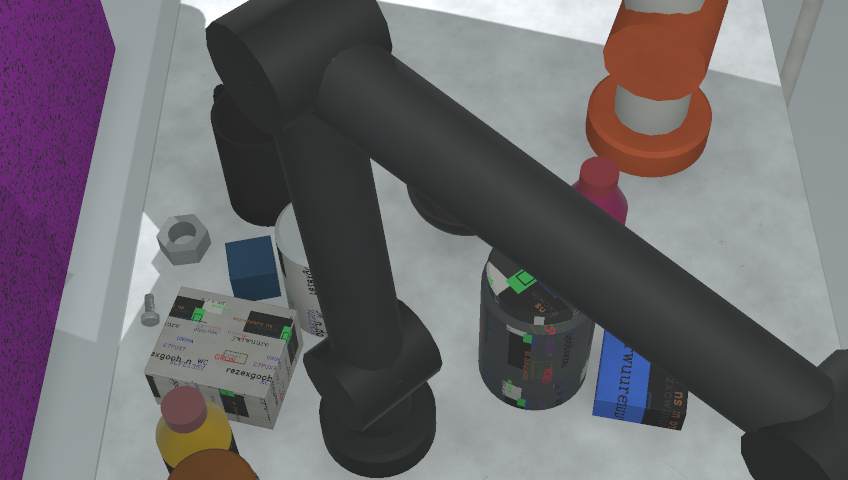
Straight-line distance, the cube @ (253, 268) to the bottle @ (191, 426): 20.4cm.
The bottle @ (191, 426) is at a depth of 82.6cm.
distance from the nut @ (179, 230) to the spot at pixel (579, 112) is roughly 38.8cm
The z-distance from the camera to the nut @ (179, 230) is 106.2cm.
